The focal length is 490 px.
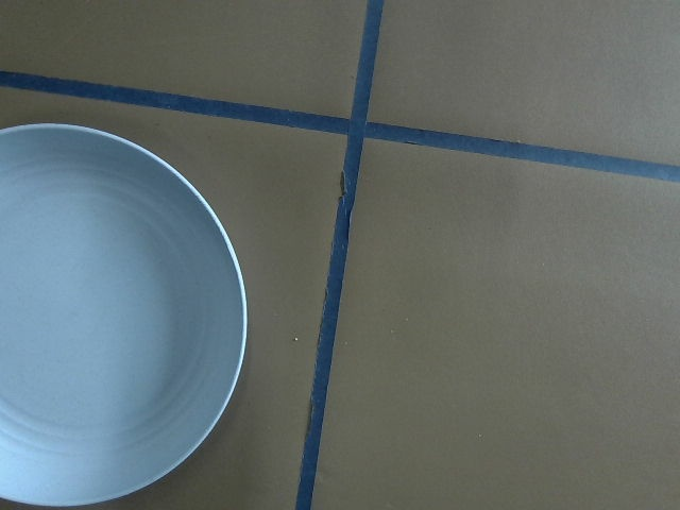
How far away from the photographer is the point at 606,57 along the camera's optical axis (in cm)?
32.0

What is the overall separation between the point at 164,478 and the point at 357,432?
0.13 m

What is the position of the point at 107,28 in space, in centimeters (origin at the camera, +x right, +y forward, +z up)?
(-14.8, 31.2, 14.3)

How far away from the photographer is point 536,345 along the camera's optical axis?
1.076 ft

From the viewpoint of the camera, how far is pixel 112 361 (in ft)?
1.04

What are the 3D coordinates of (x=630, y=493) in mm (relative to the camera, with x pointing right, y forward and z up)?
(198, 334, -164)

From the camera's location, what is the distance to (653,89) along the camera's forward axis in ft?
1.06

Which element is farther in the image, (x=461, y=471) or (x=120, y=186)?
(x=461, y=471)

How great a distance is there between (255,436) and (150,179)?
0.18 metres

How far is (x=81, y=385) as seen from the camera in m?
0.32

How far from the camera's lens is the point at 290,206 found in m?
0.32

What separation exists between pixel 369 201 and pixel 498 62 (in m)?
0.12

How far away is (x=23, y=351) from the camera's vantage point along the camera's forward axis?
0.32m

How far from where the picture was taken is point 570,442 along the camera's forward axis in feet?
1.09

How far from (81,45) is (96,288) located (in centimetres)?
15.5

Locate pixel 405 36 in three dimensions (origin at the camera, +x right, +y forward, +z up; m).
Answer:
(0.041, 0.316, 0.140)

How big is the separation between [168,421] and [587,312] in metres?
0.28

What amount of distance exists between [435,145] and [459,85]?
0.04 meters

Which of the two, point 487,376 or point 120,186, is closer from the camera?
point 120,186

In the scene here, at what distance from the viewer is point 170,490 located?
326 millimetres
